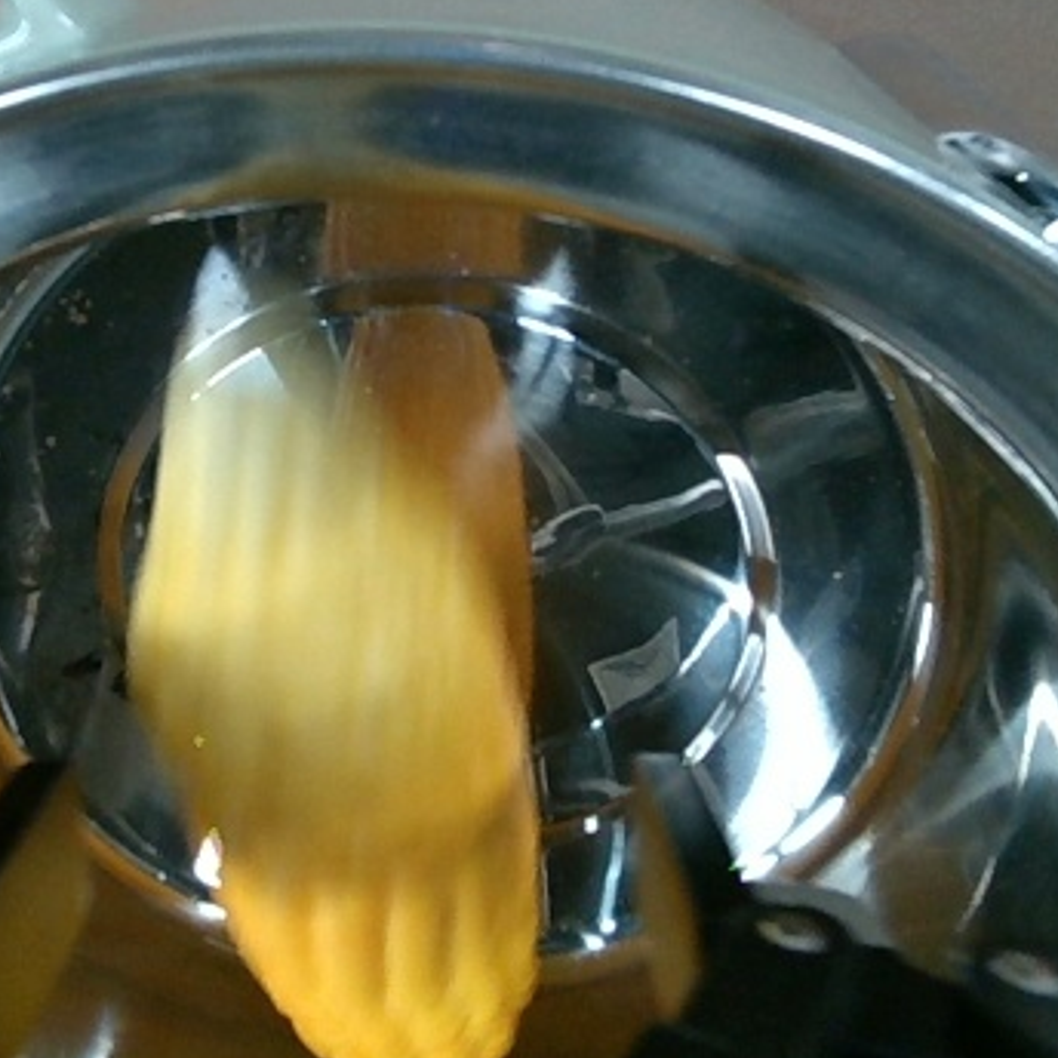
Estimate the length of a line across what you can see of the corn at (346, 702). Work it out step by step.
Physical size: about 5.1 cm
Edge pixels: (138, 711), (529, 695)
Size in pixels = sqrt((529 - 138)^2 + (711 - 695)^2) = 391 px
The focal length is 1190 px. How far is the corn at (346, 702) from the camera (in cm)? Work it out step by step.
Distance from the camera = focal length * physical size / size in pixels = 1190 * 5.1 / 391 = 15.5 cm
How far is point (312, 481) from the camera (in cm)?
15.3
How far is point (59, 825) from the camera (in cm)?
14.4
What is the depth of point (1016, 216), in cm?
10.7
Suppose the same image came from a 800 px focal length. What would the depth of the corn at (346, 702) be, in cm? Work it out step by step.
Distance from the camera = focal length * physical size / size in pixels = 800 * 5.1 / 391 = 10.4 cm
